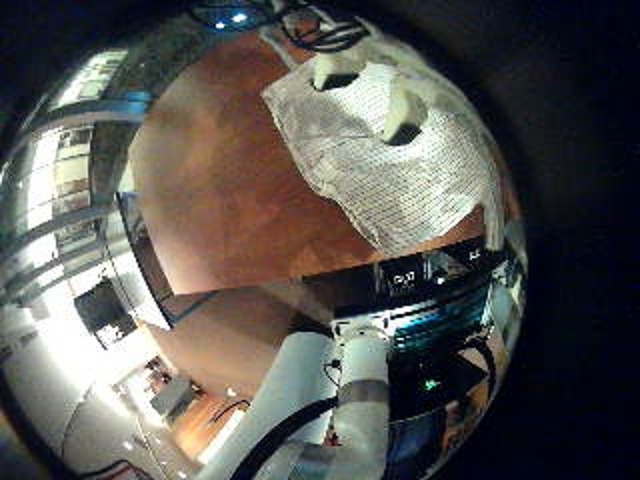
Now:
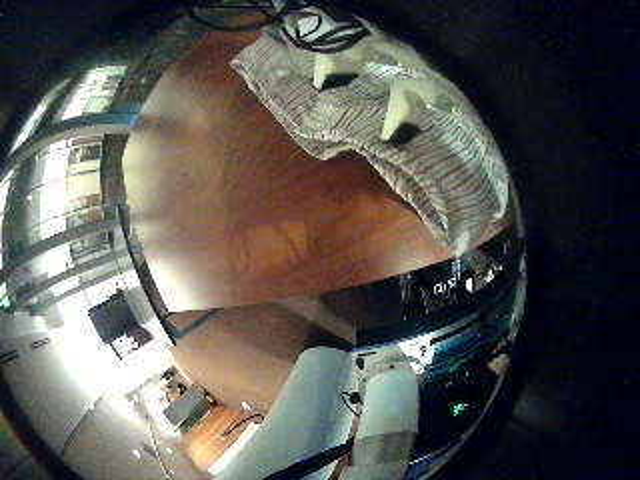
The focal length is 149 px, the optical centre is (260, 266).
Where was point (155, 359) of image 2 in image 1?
[139, 348]
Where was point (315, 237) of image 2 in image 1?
[308, 238]
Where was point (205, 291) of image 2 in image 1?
[219, 273]
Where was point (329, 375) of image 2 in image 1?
[312, 356]
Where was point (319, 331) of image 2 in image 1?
[301, 316]
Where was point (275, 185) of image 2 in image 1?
[286, 202]
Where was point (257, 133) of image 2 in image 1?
[276, 162]
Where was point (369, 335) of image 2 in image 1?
[342, 310]
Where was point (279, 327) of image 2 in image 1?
[265, 313]
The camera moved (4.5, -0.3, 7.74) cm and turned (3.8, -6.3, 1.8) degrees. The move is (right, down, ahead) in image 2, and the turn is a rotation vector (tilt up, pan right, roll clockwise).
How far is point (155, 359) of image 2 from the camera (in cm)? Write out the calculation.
Same point in image 1: (139, 348)
Lens distortion: too large to triangulate
Estimated depth ≈ 494.3 cm
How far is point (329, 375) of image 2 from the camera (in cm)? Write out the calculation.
Same point in image 1: (312, 356)
Lens distortion: too large to triangulate
Estimated depth ≈ 70.8 cm
